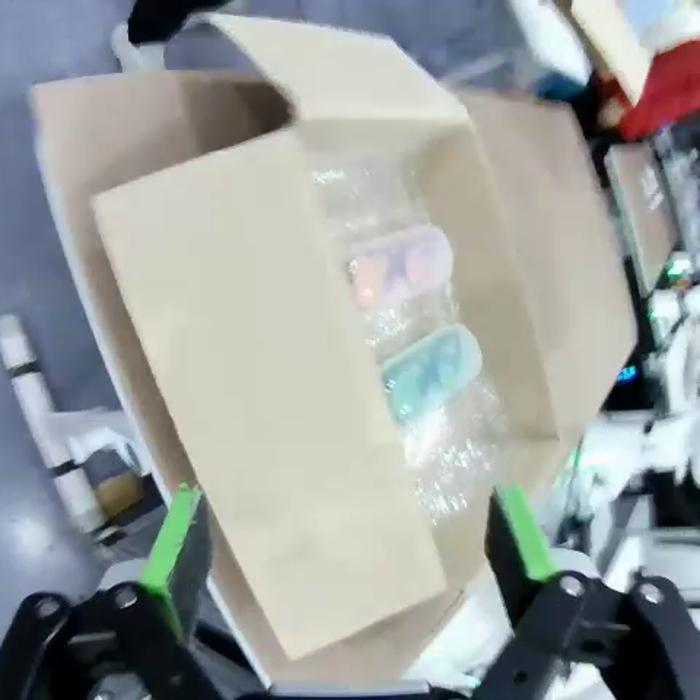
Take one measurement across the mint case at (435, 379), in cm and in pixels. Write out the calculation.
Physical size ~ 6.5 cm
Endpoints: (413, 344), (448, 399)
Size in pixels = sqrt((448 - 413)**2 + (399 - 344)**2) = 65 px
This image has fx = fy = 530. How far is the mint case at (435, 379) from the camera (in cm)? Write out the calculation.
Depth = focal length * physical size / size in pixels = 530 * 6.5 / 65 = 53.0 cm
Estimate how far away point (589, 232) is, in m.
0.98
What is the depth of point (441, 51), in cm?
242.3
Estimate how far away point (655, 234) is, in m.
2.17
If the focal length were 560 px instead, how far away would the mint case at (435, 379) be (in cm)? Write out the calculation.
Depth = focal length * physical size / size in pixels = 560 * 6.5 / 65 = 56.0 cm
